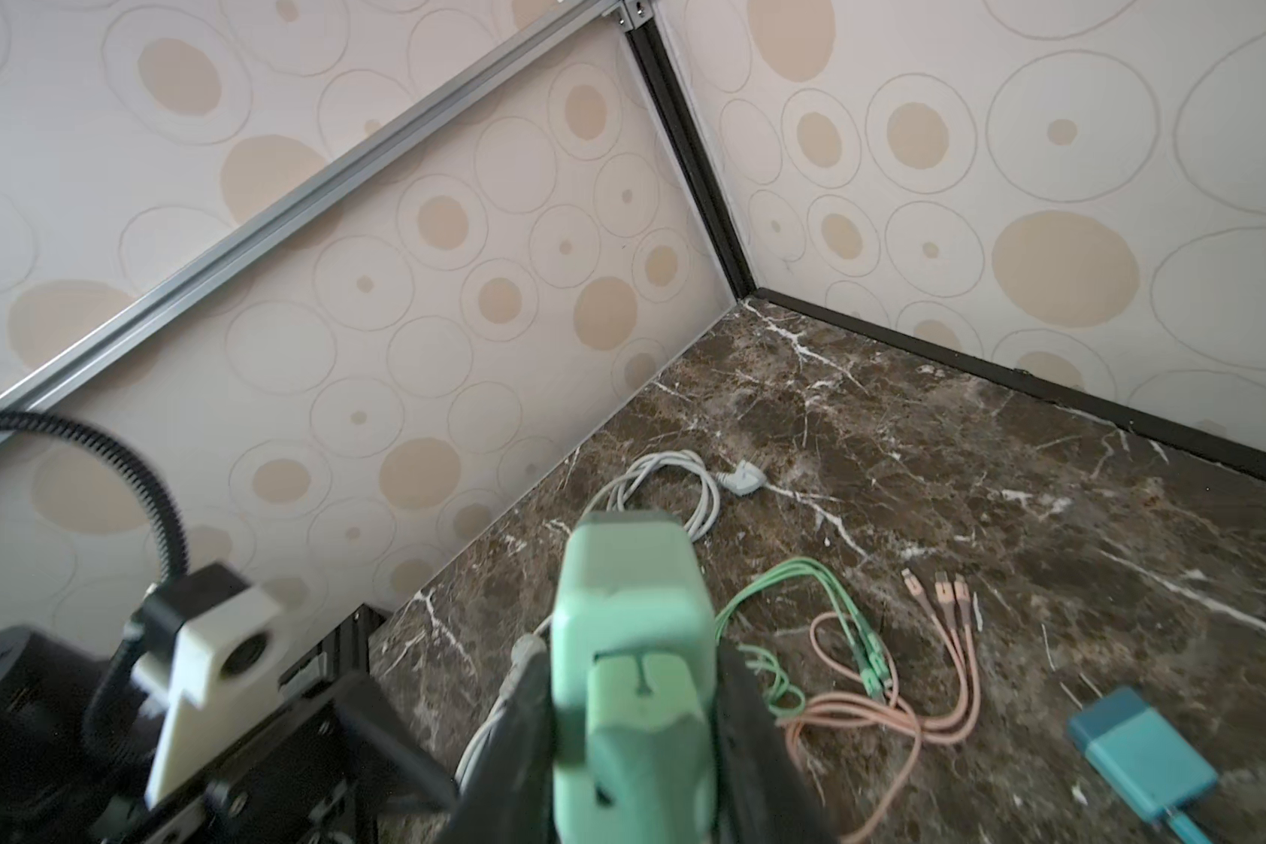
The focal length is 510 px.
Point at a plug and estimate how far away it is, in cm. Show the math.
Location: (1135, 748)
Edges: (1121, 795), (1181, 736)
Apparent size = √((1181 - 1121)² + (795 - 736)²) = 84 px
Real size ≈ 4.3 cm
Distance = focal length × real size / apparent size = 510 × 4.3 / 84 = 26.1 cm
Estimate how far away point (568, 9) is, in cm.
57.4
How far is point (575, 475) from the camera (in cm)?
69.4
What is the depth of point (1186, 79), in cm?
29.1
